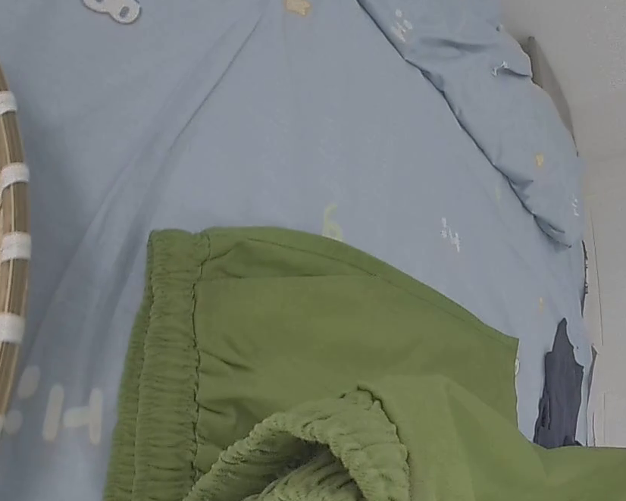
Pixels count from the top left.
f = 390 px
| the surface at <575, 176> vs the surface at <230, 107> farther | The surface at <575, 176> |
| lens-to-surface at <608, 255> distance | 97.8 cm |
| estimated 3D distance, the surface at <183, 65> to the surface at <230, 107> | 4.4 cm |
